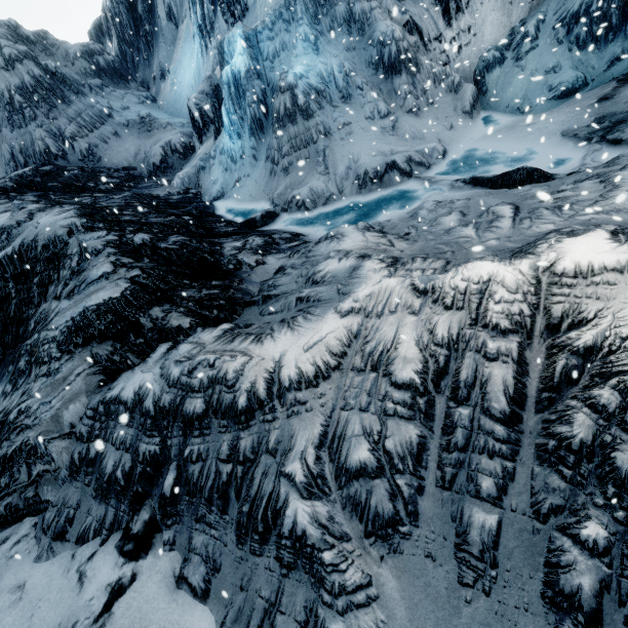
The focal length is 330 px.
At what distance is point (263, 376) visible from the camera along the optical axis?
12.2ft

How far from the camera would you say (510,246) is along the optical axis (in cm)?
435

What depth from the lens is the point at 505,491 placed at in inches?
103

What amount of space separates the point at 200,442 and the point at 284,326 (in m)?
1.68

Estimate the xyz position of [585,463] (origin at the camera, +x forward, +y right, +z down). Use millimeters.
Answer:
(2354, 1964, 1081)

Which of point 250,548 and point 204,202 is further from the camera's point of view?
point 204,202

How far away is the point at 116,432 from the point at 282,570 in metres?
2.69

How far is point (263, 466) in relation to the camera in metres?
3.40

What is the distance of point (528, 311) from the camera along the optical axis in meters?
2.96

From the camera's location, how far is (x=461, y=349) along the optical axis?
313cm

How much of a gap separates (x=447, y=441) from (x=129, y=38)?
36.5 metres

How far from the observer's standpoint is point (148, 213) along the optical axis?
9.48 m

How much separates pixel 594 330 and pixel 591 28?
1153 cm

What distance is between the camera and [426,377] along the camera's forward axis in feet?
10.3

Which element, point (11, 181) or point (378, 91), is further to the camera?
point (11, 181)

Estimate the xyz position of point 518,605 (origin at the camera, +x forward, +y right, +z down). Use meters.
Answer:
(2.34, 1.48, 2.11)

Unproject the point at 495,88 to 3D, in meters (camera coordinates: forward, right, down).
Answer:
(10.46, 5.73, -7.11)

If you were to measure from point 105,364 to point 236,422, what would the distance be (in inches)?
114

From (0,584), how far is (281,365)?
4.48m

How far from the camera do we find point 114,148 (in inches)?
744

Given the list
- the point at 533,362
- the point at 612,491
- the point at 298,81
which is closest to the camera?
the point at 612,491

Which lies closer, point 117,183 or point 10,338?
point 10,338

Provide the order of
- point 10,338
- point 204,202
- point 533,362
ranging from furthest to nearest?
1. point 204,202
2. point 10,338
3. point 533,362
